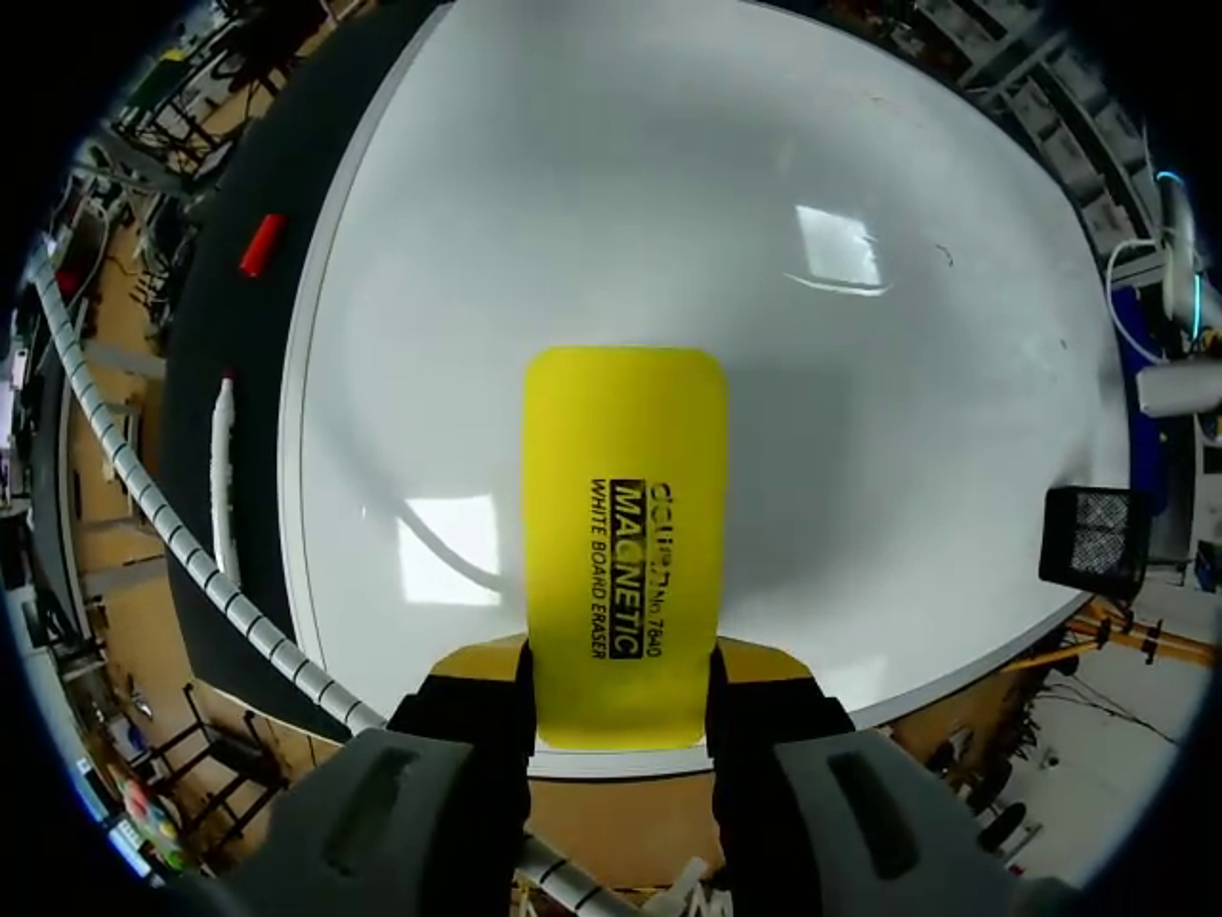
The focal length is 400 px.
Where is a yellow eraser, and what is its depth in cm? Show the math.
Pixel: (625, 421)
Edges: (526, 548), (720, 548)
Size in pixels = 720 − 526 = 194 px
Physical size ≈ 4.3 cm
Distance from the camera = focal length × physical size ÷ size in pixels = 400 × 4.3 ÷ 194 = 8.9 cm
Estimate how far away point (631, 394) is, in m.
0.087
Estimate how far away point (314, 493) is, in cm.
14.3
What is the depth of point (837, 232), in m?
0.159
